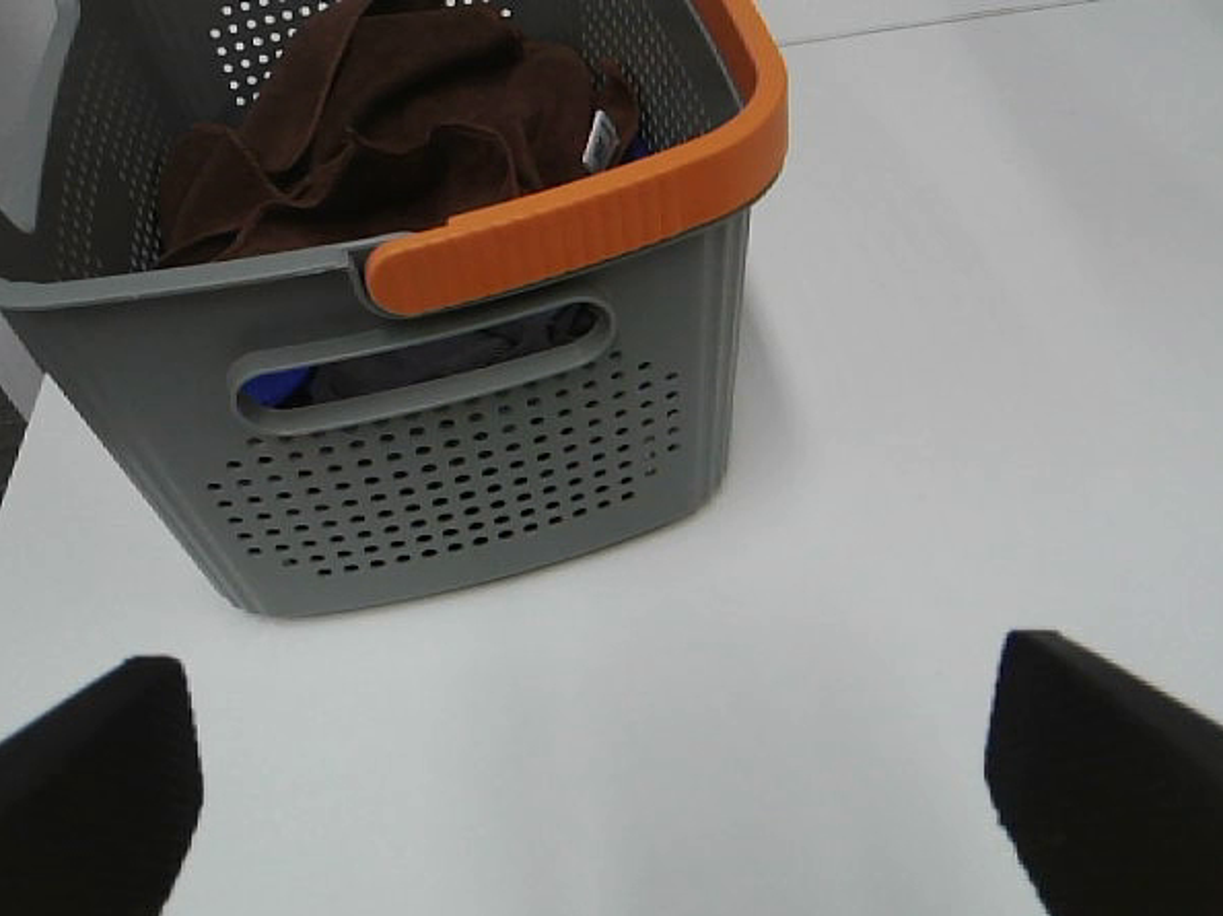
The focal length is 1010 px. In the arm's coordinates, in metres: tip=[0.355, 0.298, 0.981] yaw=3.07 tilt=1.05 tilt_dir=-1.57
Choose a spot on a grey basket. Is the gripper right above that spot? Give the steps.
Grey basket: pixel (569, 217)
Where the gripper would land: below the image
Gap right in the image ≈ -0.011 m
Gap up in the image ≈ 0.179 m
Image right, in the arm's axes = (cos(yaw), sin(yaw)) = (cos(3.07), sin(3.07)) = (-0.997, 0.072)
Image up, in the arm's axes = (-sin(yaw), cos(yaw)) = (-0.072, -0.997)
Move = gap right × image right + gap up × image up = -0.011 × (-0.997, 0.072) + 0.179 × (-0.072, -0.997) = (-0.002, -0.179) m
Target = tip + move = (0.355, 0.298) + (-0.002, -0.179) = (0.353, 0.119) m
Distance to move = √((-0.002)² + (-0.179)²) = 0.179 m
Lined up (within 0.02 m)? 0.179 ≥ 0.02, so no
